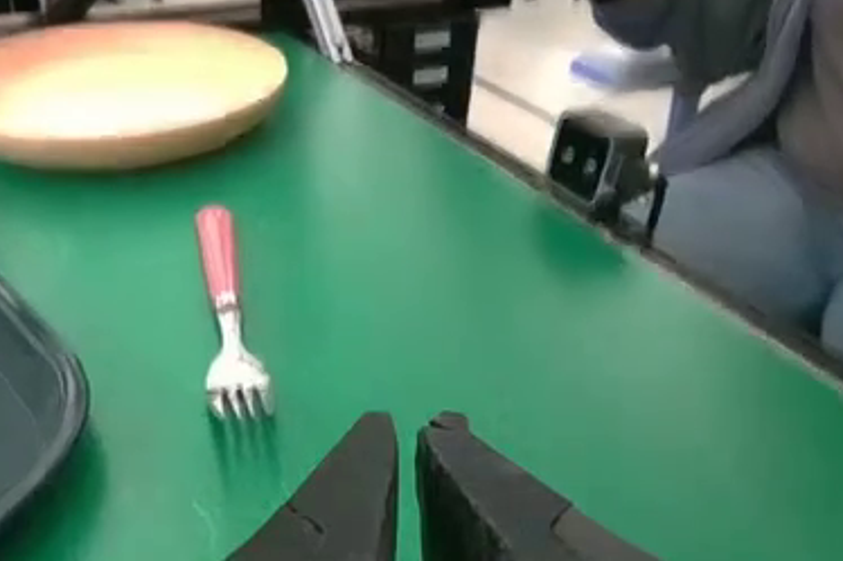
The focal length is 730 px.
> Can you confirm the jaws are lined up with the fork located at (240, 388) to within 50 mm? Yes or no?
No.
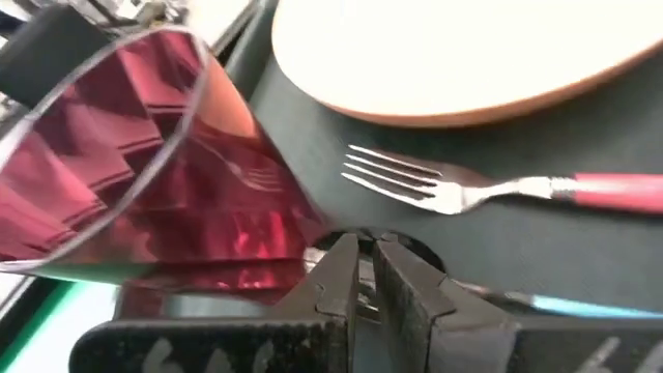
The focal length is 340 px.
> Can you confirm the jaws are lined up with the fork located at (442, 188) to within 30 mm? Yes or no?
No.
